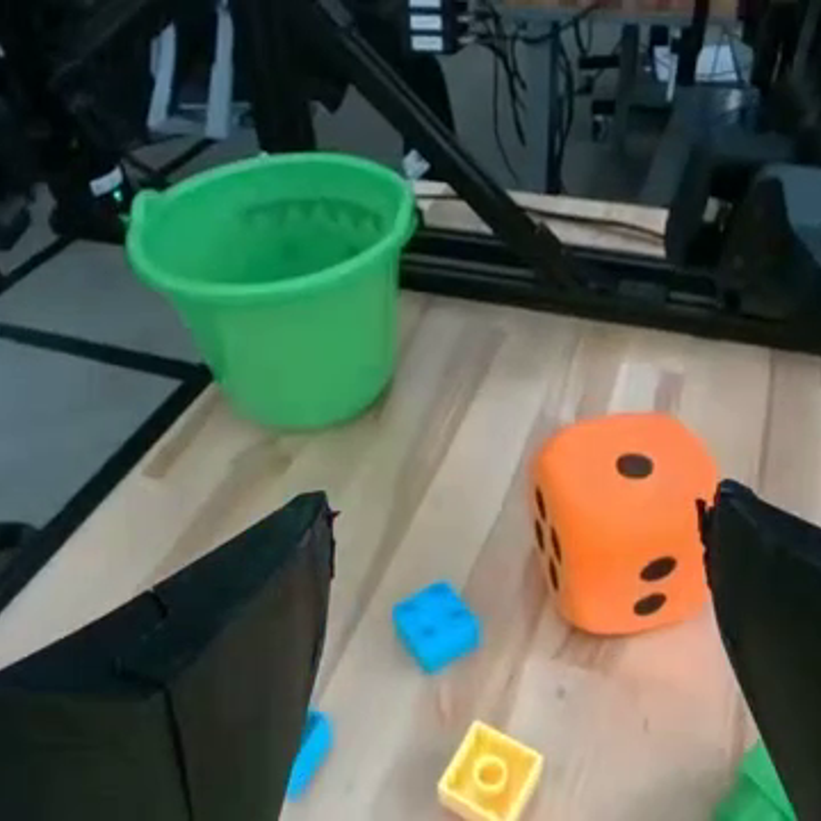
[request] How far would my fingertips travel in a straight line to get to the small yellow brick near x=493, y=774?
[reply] 23.3 centimetres
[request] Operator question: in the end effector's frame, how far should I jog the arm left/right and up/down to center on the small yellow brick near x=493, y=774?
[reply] right 0.3 centimetres / down 19.1 centimetres
